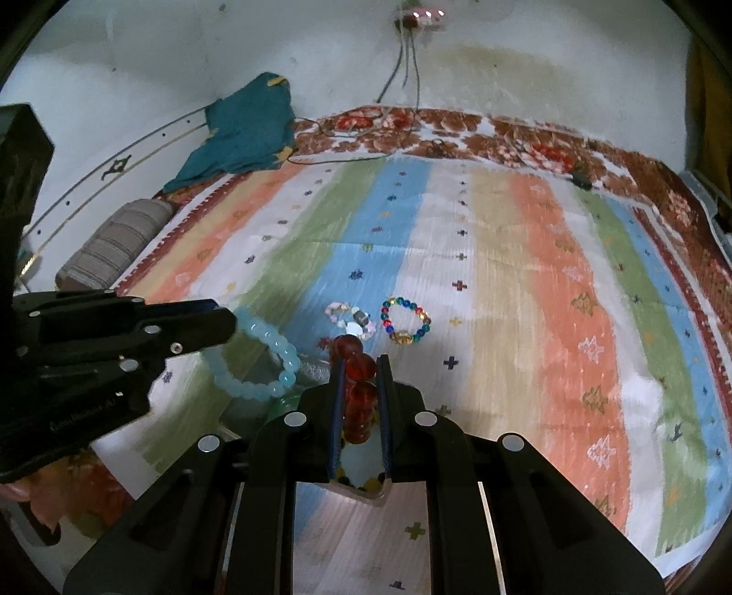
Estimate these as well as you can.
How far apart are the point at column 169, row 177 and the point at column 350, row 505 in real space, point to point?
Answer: ~120.7 centimetres.
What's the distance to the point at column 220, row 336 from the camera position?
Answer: ~12.2 centimetres.
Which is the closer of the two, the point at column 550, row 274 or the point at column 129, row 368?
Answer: The point at column 129, row 368.
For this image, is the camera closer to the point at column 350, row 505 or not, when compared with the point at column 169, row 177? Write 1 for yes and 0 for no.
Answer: 1
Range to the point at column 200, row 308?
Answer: ~12.6 centimetres.
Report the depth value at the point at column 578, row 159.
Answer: ~59.6 centimetres.
